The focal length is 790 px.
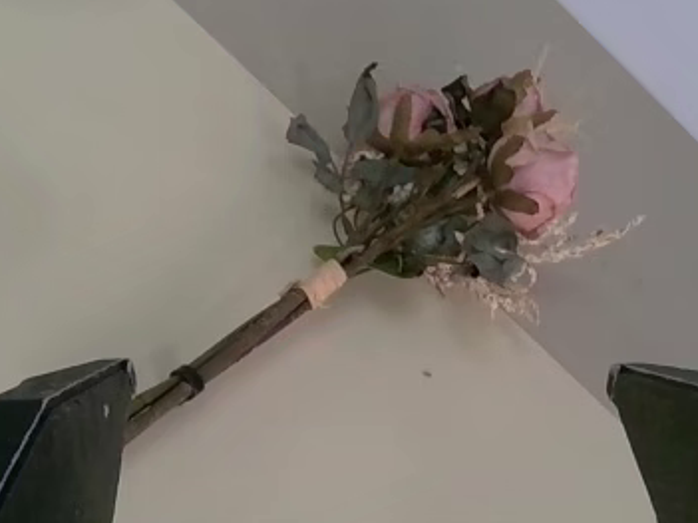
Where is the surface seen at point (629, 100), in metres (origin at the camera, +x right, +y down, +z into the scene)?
(0.250, -0.143, 0.720)

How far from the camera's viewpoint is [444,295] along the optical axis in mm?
409

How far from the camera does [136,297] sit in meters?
0.29

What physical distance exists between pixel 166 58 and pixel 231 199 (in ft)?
0.28

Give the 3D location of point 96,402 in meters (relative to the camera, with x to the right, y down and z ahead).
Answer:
(-0.029, 0.016, 0.087)

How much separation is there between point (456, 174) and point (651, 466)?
0.897ft

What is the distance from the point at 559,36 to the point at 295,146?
0.40 meters

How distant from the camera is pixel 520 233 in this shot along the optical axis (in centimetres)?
36.1

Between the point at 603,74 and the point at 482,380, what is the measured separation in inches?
16.95

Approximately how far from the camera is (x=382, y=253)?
345mm

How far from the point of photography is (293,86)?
0.44 m

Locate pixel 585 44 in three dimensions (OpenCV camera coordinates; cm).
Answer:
(20.7, -18.9, 70.8)

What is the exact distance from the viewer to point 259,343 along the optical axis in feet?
0.95

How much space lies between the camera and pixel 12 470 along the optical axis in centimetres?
6.5

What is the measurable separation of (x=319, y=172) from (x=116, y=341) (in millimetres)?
145

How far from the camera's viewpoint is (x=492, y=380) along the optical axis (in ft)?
1.29

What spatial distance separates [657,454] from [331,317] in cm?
25.7

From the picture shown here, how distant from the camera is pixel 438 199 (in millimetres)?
354
